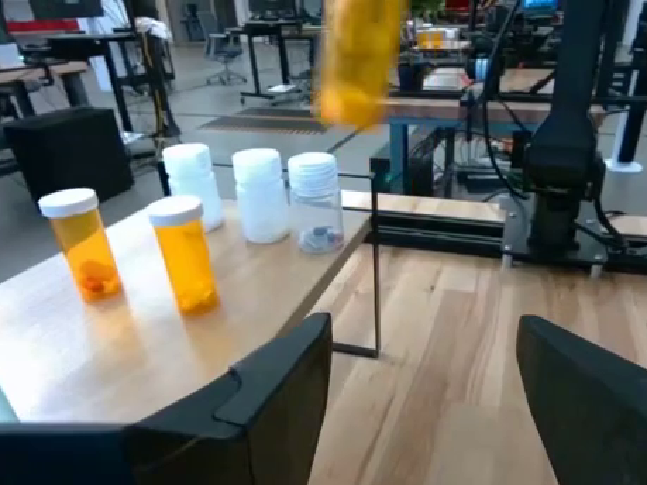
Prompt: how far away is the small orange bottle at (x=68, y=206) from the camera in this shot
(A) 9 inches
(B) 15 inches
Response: A

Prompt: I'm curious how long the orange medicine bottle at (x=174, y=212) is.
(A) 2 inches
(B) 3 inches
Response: B

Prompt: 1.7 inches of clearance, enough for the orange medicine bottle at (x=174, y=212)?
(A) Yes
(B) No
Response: A

